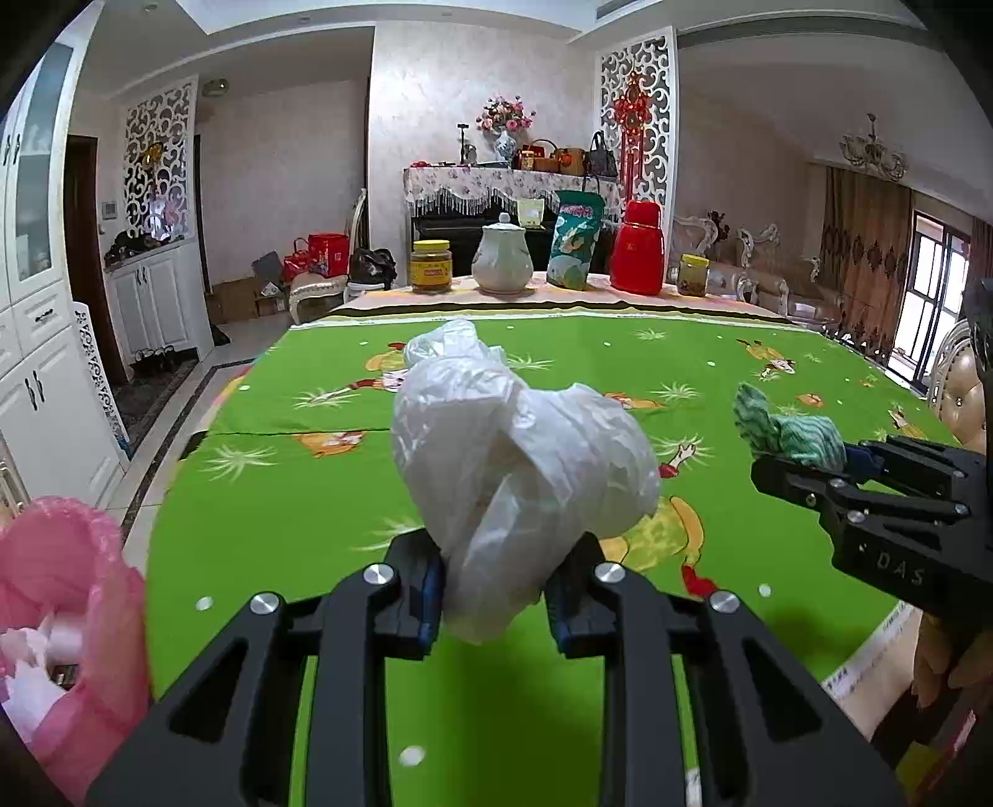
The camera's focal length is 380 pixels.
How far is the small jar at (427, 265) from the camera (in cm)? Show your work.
Actual span ≈ 8.9 cm
Opposite edges: (409, 265), (452, 265)
Span in pixels = 452 - 409 = 43 px
Distance = focal length * actual span / span in pixels = 380 * 8.9 / 43 = 78.7 cm
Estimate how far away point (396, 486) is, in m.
0.269
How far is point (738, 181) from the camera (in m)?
3.024
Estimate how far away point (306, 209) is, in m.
3.046
